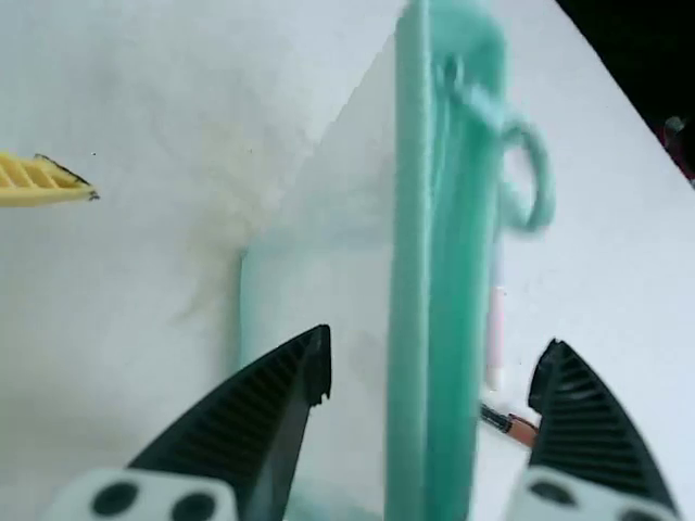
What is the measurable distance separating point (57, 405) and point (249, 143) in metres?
0.174

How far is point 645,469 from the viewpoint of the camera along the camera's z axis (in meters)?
0.080

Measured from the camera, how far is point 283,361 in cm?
11.7

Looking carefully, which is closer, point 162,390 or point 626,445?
point 626,445

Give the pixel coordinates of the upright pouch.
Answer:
(429, 130)

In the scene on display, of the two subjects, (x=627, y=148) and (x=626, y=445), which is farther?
(x=627, y=148)

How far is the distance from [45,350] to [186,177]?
0.116 m

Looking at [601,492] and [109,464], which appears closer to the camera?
[601,492]

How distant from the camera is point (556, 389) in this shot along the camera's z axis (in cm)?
10.3

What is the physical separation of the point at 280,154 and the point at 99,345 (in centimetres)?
14.7

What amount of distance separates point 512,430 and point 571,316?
3.84 inches

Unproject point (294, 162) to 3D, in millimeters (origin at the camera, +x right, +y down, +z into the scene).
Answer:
(-38, -61, 303)

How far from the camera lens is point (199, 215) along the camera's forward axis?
282 millimetres

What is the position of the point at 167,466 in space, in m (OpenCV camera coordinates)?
(-0.031, 0.034, 0.081)

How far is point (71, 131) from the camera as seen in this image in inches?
10.36

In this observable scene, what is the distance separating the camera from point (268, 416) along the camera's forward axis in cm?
9.7

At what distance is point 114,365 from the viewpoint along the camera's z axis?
25.9cm

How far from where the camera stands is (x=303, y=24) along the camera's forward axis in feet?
1.010
